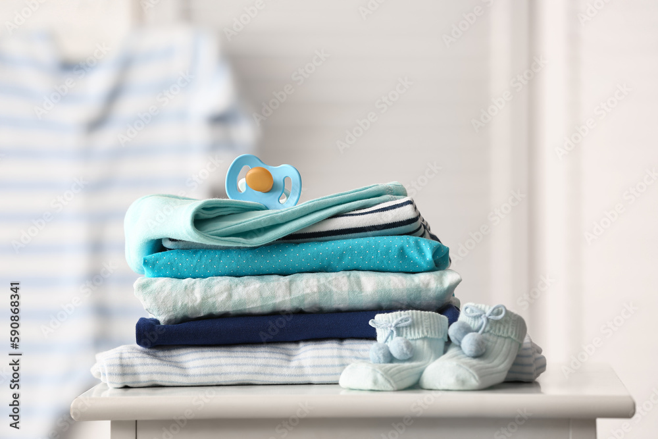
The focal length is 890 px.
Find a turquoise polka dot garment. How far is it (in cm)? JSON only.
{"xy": [304, 257], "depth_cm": 52.4}
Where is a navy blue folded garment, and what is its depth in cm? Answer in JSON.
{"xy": [264, 328], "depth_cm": 50.6}
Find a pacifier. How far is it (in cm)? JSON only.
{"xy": [263, 183], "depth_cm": 58.5}
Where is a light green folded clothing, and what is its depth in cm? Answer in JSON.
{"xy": [293, 293], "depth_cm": 51.2}
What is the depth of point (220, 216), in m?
0.522
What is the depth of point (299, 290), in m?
0.512
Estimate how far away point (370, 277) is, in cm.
51.7
